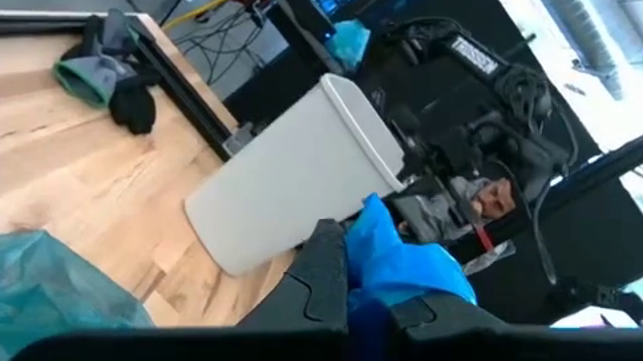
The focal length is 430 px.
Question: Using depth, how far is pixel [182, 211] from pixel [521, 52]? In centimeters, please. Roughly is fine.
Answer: 245 centimeters.

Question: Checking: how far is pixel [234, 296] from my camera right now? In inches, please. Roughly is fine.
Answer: 25 inches.

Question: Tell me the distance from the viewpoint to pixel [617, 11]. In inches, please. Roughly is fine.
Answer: 125 inches.

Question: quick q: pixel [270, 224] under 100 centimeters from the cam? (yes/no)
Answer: Yes.

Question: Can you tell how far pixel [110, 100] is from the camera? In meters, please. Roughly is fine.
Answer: 0.61 meters.

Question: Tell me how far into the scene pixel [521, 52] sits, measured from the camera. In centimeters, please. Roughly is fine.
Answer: 250 centimeters.

